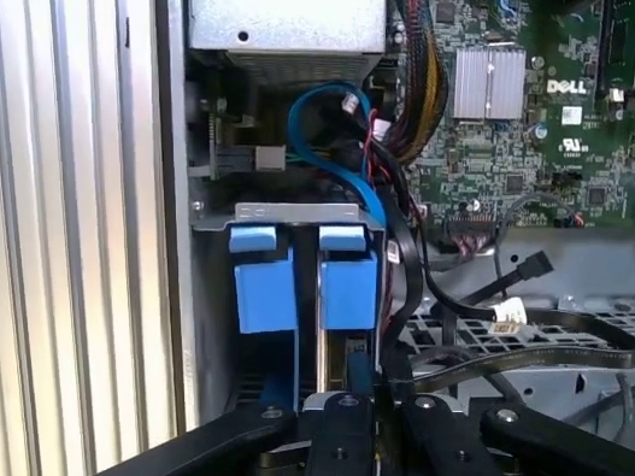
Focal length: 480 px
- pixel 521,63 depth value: 28.2 cm
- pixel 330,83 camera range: 21.1 cm
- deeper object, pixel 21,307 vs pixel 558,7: pixel 21,307
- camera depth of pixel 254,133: 22.7 cm
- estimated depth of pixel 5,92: 30.8 cm
